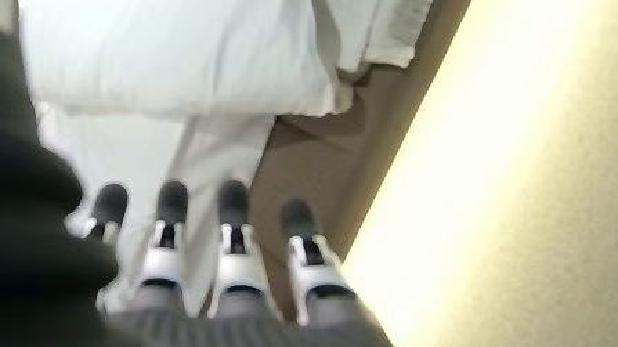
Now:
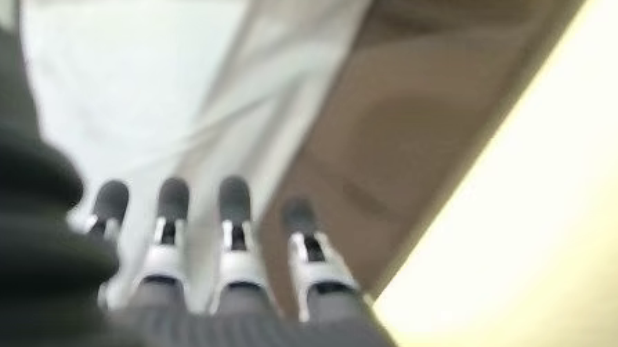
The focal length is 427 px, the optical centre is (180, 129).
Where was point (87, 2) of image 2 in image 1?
[94, 116]
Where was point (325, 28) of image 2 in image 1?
[245, 136]
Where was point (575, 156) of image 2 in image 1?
[447, 226]
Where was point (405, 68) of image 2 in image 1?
[299, 163]
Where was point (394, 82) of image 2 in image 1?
[293, 173]
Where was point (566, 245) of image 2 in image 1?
[447, 299]
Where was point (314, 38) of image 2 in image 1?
[238, 142]
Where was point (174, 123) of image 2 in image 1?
[143, 206]
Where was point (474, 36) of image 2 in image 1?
[335, 141]
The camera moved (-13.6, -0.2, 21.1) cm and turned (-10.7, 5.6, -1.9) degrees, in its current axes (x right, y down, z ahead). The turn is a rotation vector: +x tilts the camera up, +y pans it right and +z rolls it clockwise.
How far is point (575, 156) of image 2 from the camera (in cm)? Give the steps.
In image 1: (447, 226)
Lens distortion: too large to triangulate
Depth: about 54.6 cm
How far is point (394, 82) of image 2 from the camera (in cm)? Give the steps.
In image 1: (293, 173)
Lens distortion: small
With the camera's turn undone = (293, 173) rotated by (10.7, -5.6, 1.9) degrees = (249, 96)
Shift in x = 249 - 394 = -145 px
Pixels from centre = 249 - 180 = 69 px
Depth = (focal length * move right - pixels from centre * move ahead) / shift = (427 * (-13.6) - 69 * 21.1) / (-145) = (-5807.2 - 1455.9) / (-145) = -7263.1 / (-145) = 50.1 cm
